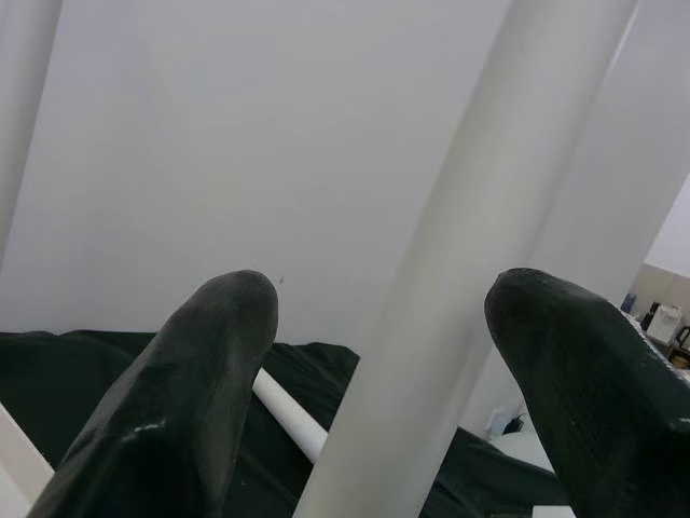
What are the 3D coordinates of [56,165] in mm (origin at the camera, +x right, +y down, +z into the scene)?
(-266, -84, 394)

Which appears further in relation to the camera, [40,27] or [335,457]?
[40,27]

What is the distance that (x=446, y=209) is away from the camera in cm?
11.6

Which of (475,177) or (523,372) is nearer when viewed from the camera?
(523,372)

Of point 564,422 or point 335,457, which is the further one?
point 335,457

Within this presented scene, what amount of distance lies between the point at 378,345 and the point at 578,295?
0.053 metres

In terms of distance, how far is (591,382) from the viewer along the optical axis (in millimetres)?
66

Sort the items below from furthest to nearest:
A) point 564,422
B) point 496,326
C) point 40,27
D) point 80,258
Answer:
point 80,258, point 40,27, point 496,326, point 564,422

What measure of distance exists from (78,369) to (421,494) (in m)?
0.429

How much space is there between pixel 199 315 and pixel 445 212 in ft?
0.229

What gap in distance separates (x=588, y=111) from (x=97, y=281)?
0.464 metres

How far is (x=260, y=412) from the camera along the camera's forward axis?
0.474 meters

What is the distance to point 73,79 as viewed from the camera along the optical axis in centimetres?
38.2

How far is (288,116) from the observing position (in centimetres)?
51.8

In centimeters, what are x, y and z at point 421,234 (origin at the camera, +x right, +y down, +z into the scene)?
(1.9, -0.6, 11.8)

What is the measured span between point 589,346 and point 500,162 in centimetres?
6.0

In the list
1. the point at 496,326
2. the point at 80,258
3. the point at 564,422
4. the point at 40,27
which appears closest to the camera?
the point at 564,422

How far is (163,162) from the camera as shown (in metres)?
0.450

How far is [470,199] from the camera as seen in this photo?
0.114 m

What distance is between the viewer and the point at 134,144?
1.404ft

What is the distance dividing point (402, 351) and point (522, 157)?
5.9 centimetres

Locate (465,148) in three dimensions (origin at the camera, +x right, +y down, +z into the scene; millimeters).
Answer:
(32, -30, 119)

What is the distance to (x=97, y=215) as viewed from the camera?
0.428 meters
